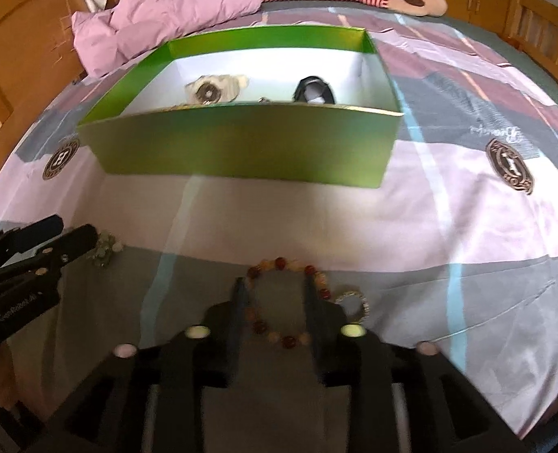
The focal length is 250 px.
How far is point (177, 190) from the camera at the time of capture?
0.675ft

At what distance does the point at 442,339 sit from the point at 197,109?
22.2 cm

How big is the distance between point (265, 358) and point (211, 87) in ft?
0.861

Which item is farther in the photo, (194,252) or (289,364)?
(194,252)

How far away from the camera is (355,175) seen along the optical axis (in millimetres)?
180

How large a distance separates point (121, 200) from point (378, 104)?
0.251m

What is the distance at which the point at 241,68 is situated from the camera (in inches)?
11.64

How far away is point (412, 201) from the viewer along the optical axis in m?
0.180

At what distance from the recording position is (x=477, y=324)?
0.125 m

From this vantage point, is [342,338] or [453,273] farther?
[453,273]

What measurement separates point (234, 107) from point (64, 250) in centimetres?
14.7

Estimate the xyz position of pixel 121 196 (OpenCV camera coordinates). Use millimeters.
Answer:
(-154, -28, 209)

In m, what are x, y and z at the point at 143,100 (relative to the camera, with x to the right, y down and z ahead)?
(-0.174, -0.161, 0.257)

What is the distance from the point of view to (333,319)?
0.087 metres

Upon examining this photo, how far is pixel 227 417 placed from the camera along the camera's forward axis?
11.4cm

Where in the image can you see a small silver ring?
(352, 302)

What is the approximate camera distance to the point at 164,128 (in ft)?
0.536
